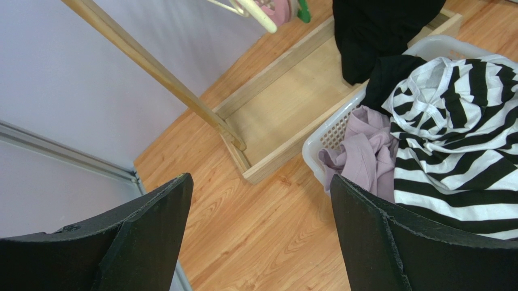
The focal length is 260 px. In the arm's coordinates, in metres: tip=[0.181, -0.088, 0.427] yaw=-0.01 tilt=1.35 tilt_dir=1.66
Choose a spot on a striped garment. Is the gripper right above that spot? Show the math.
Striped garment: at (452, 105)
Where the gripper would land: (352, 247)
Gap right in the picture ≈ 0.188 m
Gap up in the picture ≈ 0.186 m
Picture right, in the arm's axes = (cos(yaw), sin(yaw)) = (cos(-0.01), sin(-0.01)) = (1.000, -0.010)
Picture up, in the arm's axes = (-sin(yaw), cos(yaw)) = (0.010, 1.000)
Move = gap right × picture right + gap up × picture up = 0.188 × (1.000, -0.010) + 0.186 × (0.010, 1.000) = (0.190, 0.184) m
Goal = tip + move = (0.181, -0.088) + (0.190, 0.184) = (0.371, 0.096) m
Length of the move = √(0.190² + 0.184²) = 0.264 m
Lined up (within 0.02 m)? 0.264 ≥ 0.02, so no
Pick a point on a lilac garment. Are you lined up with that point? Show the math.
Lilac garment: at (364, 161)
Where the gripper would land: (352, 247)
Gap right in the picture ≈ 0.050 m
Gap up in the picture ≈ 0.115 m
Picture right, in the arm's axes = (cos(yaw), sin(yaw)) = (cos(-0.01), sin(-0.01)) = (1.000, -0.010)
Picture up, in the arm's axes = (-sin(yaw), cos(yaw)) = (0.010, 1.000)
Move = gap right × picture right + gap up × picture up = 0.050 × (1.000, -0.010) + 0.115 × (0.010, 1.000) = (0.051, 0.115) m
Goal = tip + move = (0.181, -0.088) + (0.051, 0.115) = (0.232, 0.027) m
Length of the move = √(0.051² + 0.115²) = 0.126 m
Lined up (within 0.02 m)? 0.126 ≥ 0.02, so no
